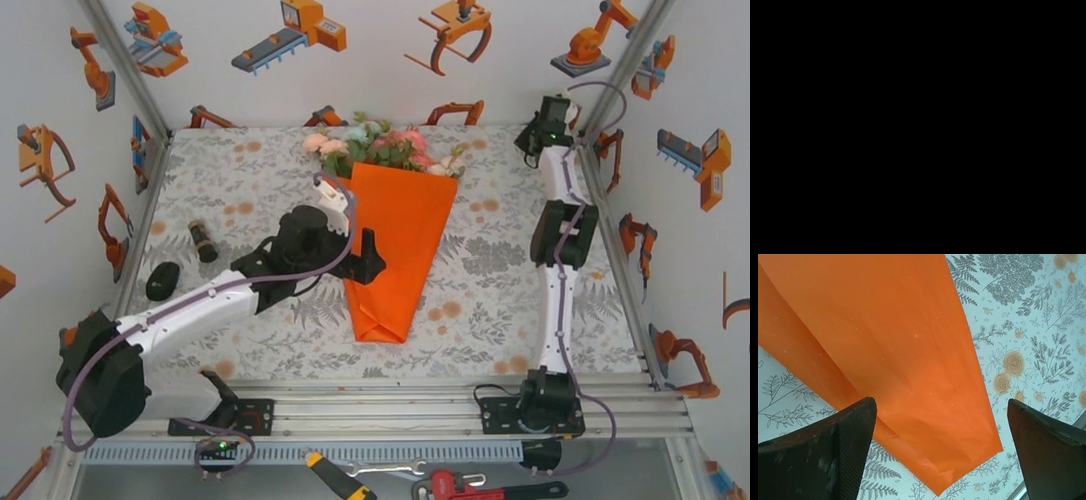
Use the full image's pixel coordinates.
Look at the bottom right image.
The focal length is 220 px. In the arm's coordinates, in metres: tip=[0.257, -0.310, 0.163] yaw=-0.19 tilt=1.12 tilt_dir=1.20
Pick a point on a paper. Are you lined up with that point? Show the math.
Paper: pixel (890, 334)
Spot straight below the gripper: (909, 411)
Error right in the image ≈ -0.025 m
Error up in the image ≈ 0.083 m
Image right, in the arm's axes = (cos(yaw), sin(yaw)) = (cos(-0.19), sin(-0.19)) = (0.982, -0.189)
Image up, in the arm's axes = (-sin(yaw), cos(yaw)) = (0.189, 0.982)
Move = error right × image right + error up × image up = -0.025 × (0.982, -0.189) + 0.083 × (0.189, 0.982) = (-0.009, 0.086) m
Target = tip + move = (0.257, -0.310) + (-0.009, 0.086) = (0.248, -0.224) m
Distance to move = √((-0.009)² + 0.086²) = 0.086 m
Lined up (within 0.02 m)? 0.086 ≥ 0.02, so no
